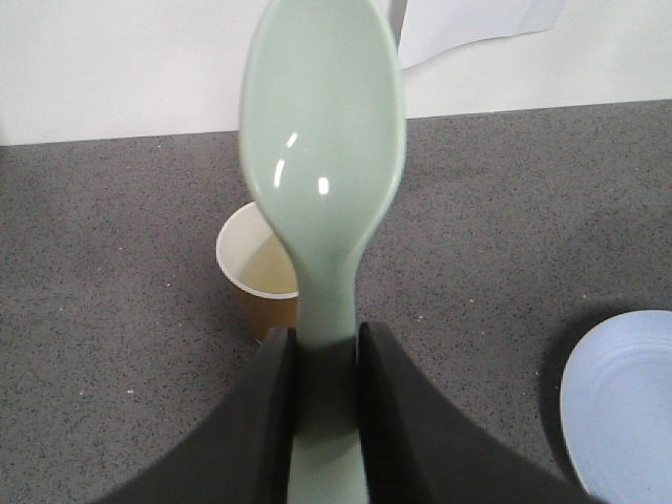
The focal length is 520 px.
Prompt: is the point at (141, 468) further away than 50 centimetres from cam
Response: no

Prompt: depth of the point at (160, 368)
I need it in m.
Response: 0.44 metres

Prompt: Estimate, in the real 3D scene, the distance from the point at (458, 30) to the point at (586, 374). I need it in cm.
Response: 34 centimetres

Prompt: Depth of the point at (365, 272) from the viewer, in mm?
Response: 503 millimetres

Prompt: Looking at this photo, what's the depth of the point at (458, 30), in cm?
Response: 52 centimetres

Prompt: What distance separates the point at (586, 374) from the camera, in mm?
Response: 431 millimetres

